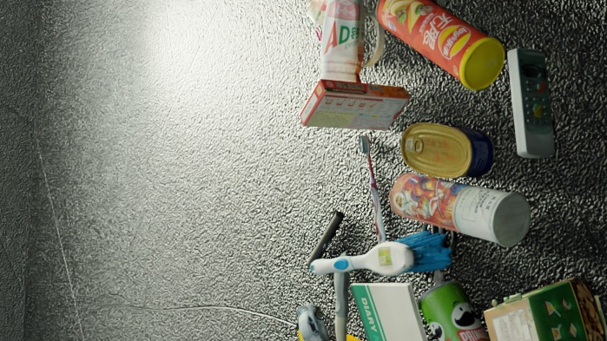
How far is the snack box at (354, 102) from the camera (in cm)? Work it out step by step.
Edges: (306, 102), (404, 109)
Real size across the view ≈ 14.7 cm
Size in pixels = √((404 − 306)² + (109 − 102)²) = 98 px
Focal length ≈ 800 px
Depth = focal length × real size ÷ size in pixels = 800 × 14.7 ÷ 98 = 120.0 cm
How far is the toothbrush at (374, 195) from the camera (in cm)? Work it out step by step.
Edges: (363, 135), (382, 242)
Real size across the view ≈ 17.7 cm
Size in pixels = √((382 − 363)² + (242 − 135)²) = 109 px
Depth = focal length × real size ÷ size in pixels = 800 × 17.7 ÷ 109 = 129.9 cm
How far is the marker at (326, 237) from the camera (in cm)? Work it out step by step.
Edges: (340, 212), (311, 263)
Real size across the view ≈ 10.5 cm
Size in pixels = √((340 − 311)² + (263 − 212)²) = 59 px
Depth = focal length × real size ÷ size in pixels = 800 × 10.5 ÷ 59 = 142.4 cm
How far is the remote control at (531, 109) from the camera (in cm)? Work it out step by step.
Edges: (525, 48), (537, 158)
Real size across the view ≈ 13.7 cm
Size in pixels = √((537 − 525)² + (158 − 48)²) = 111 px
Depth = focal length × real size ÷ size in pixels = 800 × 13.7 ÷ 111 = 98.7 cm
